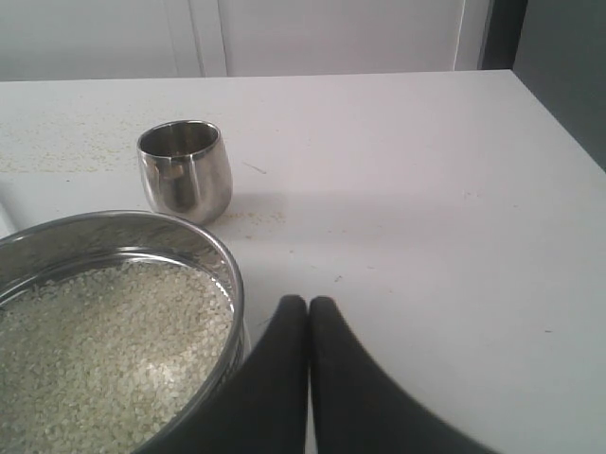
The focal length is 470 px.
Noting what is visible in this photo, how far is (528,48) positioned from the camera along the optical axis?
0.650m

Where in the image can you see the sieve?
[227,260]

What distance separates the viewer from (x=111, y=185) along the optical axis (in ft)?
1.532

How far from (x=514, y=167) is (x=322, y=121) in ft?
0.720

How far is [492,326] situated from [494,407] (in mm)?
58

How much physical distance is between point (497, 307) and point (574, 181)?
0.629 ft

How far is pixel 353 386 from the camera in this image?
7.6 centimetres

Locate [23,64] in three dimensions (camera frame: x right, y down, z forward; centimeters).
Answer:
(-56.0, -28.7, 94.5)

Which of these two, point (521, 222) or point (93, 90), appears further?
point (93, 90)

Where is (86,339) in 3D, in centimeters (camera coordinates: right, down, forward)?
(-14.2, 8.7, 31.1)

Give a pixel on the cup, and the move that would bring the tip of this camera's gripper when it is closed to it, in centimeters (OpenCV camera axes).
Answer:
(186, 170), offset (-9.1, -6.2, 24.1)

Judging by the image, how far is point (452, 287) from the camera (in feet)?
1.111

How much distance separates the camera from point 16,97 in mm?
661

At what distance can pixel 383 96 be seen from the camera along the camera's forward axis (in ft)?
2.008

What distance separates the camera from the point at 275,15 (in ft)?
2.854

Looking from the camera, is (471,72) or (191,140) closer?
(191,140)

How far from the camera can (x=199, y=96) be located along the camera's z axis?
2.084 ft

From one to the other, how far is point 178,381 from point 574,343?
0.812 feet
